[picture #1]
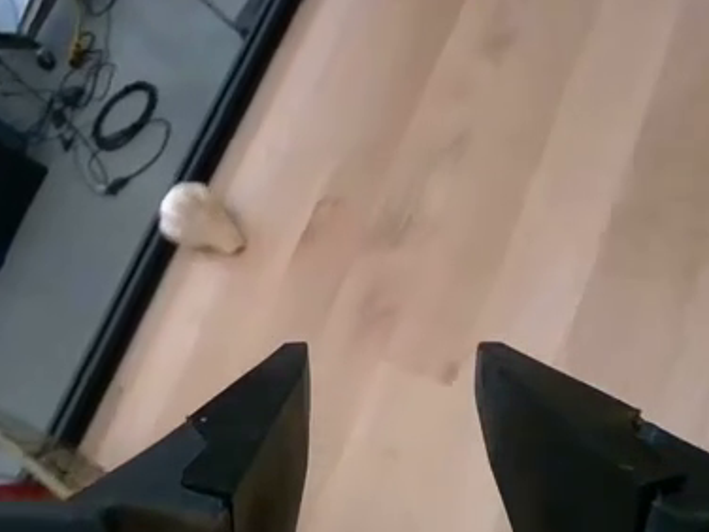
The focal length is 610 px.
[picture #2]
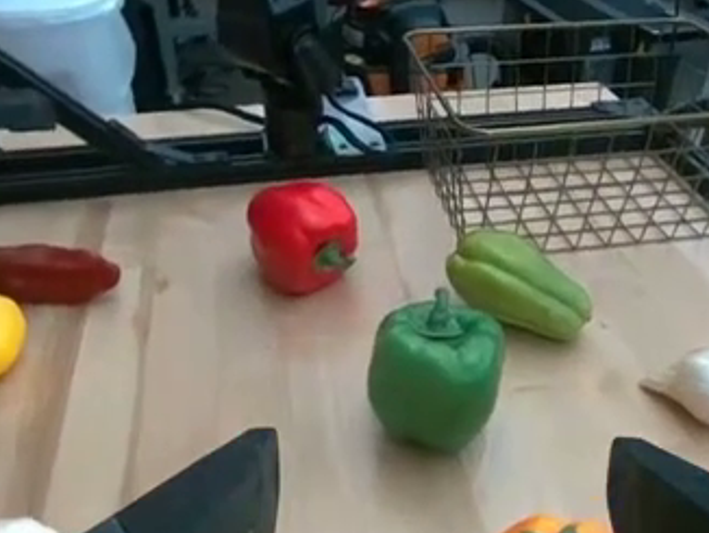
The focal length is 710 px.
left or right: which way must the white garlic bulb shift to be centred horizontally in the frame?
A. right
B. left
B. left
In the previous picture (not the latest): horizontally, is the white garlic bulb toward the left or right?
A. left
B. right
A. left
